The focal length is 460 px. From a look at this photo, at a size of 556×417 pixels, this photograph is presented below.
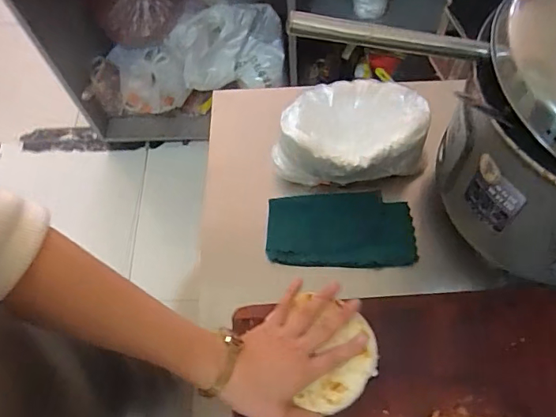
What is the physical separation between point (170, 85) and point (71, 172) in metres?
0.50

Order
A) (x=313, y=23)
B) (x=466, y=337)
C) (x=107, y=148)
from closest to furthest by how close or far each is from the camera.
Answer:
(x=313, y=23) → (x=466, y=337) → (x=107, y=148)

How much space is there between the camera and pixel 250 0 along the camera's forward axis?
1263 mm

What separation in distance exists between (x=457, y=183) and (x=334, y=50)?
887mm

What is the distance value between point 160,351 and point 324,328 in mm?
183

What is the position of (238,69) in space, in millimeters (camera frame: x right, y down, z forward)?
(-109, -388, 1299)

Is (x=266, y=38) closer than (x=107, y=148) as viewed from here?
Yes

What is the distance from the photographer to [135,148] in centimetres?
160.5

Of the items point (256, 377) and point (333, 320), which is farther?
point (333, 320)

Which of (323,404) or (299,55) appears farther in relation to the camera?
(299,55)

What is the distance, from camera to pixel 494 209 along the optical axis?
0.47 metres

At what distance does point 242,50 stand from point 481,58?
0.93 m

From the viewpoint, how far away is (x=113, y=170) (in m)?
1.65

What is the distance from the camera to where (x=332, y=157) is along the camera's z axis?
1.787ft

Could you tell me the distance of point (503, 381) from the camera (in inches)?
21.18

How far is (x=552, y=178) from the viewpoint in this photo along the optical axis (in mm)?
364

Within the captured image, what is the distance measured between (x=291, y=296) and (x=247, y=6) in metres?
0.97

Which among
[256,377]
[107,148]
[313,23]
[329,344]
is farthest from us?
[107,148]

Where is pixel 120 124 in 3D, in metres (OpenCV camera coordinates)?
(-0.530, -0.283, 1.567)

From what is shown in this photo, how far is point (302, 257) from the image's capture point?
0.58 m

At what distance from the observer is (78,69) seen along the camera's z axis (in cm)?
155.2

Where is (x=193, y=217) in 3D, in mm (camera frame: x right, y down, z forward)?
(-313, 34, 1734)

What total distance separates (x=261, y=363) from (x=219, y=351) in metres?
0.04
